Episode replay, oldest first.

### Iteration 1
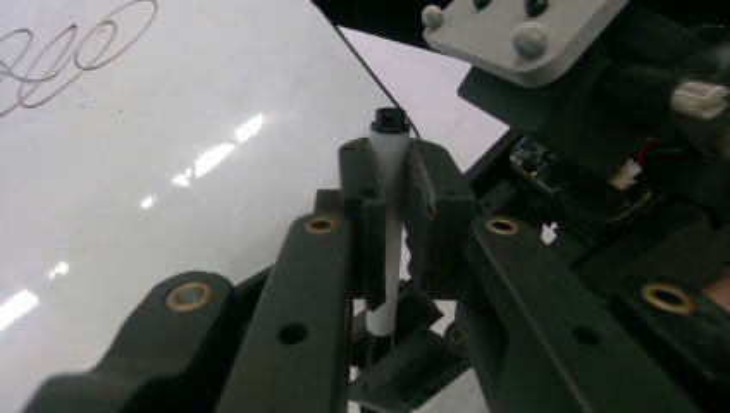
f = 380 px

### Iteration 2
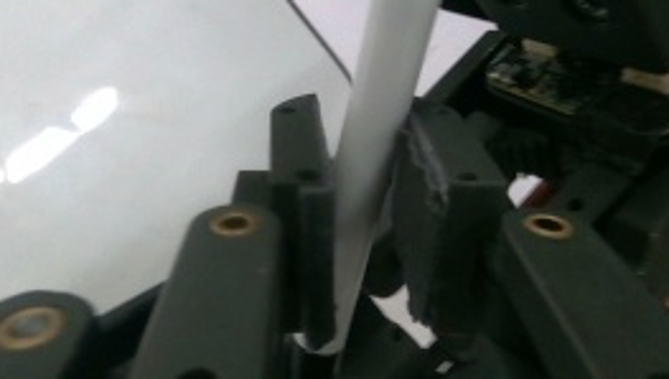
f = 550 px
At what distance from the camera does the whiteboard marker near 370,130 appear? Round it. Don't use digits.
ten centimetres
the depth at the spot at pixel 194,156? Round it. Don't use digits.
twenty-three centimetres
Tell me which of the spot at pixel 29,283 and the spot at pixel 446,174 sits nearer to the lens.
the spot at pixel 446,174
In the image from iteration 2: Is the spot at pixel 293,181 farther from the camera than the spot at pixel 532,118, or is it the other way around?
the spot at pixel 532,118
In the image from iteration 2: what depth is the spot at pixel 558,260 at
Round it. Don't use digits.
seven centimetres
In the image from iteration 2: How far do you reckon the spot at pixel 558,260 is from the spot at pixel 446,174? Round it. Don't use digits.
two centimetres
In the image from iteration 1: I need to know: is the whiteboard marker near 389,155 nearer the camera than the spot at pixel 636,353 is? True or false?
false
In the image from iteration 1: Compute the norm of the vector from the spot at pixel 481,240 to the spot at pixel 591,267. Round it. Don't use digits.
five centimetres
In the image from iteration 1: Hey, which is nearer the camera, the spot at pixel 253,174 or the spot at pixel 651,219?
the spot at pixel 651,219
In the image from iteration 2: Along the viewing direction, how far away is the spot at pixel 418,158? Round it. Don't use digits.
nine centimetres
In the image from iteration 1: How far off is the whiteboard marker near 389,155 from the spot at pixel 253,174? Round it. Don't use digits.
twelve centimetres
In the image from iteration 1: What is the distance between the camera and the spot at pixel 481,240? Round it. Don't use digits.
eight centimetres
